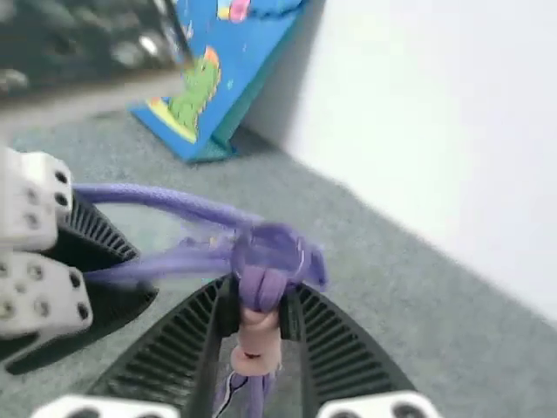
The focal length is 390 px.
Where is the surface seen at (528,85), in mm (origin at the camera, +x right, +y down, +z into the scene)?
(230, -114, 358)

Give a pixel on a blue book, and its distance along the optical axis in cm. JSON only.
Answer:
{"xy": [217, 78], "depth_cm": 49.2}

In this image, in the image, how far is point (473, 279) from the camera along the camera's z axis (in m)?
0.429

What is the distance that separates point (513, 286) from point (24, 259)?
0.453 meters

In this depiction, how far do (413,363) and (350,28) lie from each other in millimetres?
362

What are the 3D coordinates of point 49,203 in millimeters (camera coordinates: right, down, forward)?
(-71, -2, 123)

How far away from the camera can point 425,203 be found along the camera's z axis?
458mm

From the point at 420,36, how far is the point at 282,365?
1.143ft

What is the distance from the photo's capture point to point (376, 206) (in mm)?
502

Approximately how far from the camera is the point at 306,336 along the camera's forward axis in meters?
0.099

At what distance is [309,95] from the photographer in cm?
52.0

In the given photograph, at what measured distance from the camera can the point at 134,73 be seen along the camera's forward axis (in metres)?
0.065

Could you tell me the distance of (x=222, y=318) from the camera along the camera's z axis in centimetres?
10.9

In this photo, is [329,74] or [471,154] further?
[329,74]

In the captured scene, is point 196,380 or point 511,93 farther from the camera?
point 511,93

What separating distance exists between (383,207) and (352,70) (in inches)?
6.77

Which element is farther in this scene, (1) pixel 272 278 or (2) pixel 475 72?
(2) pixel 475 72

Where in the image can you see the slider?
[269,250]

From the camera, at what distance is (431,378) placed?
0.314 metres
